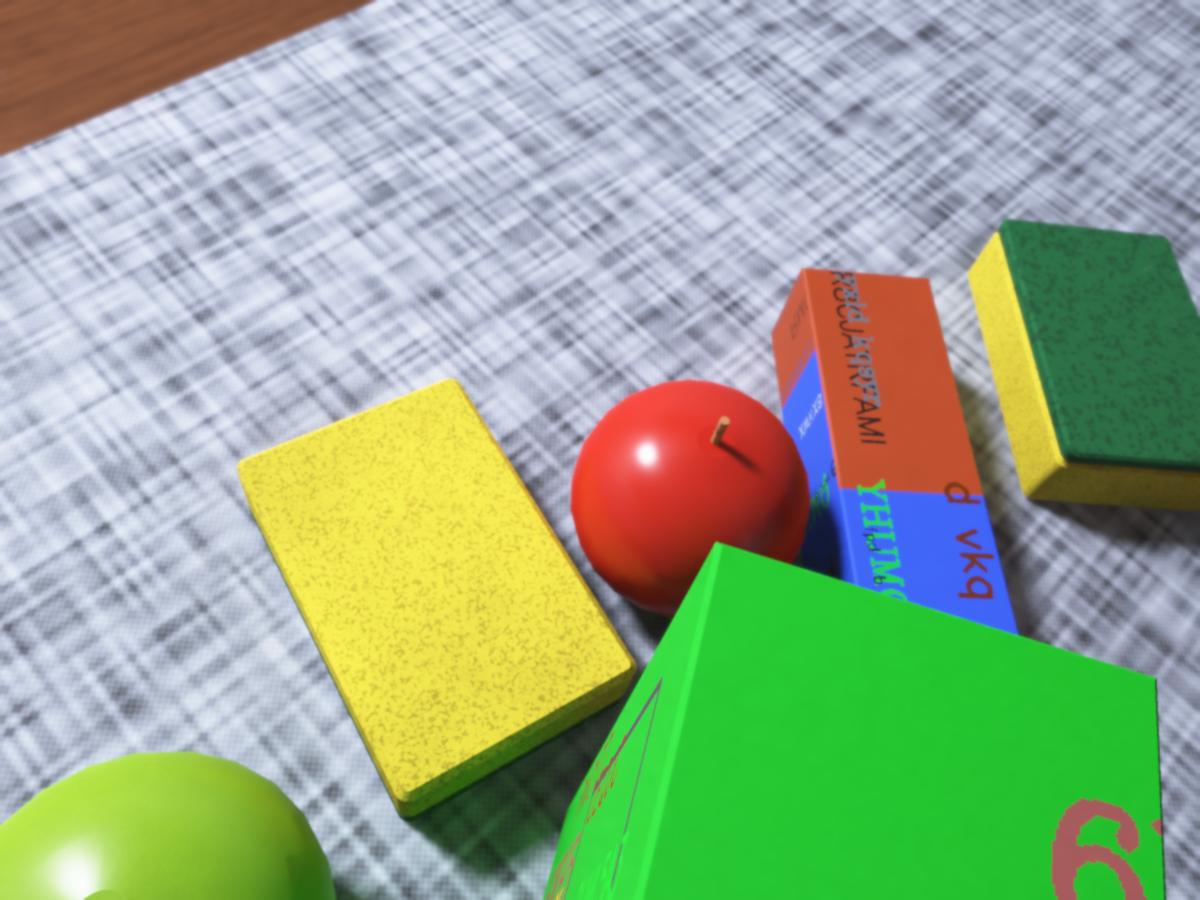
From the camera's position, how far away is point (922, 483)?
0.30m

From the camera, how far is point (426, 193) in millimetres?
380

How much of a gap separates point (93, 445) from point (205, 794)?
0.483 ft

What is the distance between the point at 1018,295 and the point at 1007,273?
0.01 metres

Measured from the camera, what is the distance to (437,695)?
254mm

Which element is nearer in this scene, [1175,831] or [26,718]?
[26,718]

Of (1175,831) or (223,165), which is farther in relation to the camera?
(223,165)

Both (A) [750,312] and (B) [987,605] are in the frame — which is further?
(A) [750,312]

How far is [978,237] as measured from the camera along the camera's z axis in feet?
1.35

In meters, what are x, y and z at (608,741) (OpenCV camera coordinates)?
(0.002, 0.059, 0.203)

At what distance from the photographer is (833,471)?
0.30 metres

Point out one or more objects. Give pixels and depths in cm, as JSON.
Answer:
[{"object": "sponge", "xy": [1093, 363], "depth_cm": 34.1}]

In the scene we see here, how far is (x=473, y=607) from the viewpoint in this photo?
0.877 ft

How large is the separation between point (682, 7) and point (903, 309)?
0.22m

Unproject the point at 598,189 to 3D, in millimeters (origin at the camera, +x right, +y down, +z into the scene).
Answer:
(-1, -103, 395)

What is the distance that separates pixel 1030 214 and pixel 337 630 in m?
0.34

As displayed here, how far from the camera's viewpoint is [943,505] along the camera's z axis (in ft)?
0.96

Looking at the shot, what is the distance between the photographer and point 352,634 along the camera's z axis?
259 mm
